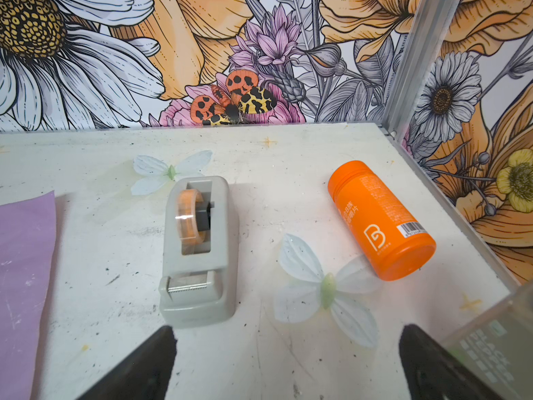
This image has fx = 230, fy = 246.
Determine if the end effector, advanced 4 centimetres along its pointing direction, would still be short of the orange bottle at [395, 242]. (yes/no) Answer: Yes
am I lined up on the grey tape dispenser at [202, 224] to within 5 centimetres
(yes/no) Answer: No
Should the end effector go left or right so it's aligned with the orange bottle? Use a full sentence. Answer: Compared with the jaws, the orange bottle is off to the right.
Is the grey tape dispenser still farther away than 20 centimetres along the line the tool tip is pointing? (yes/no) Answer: No
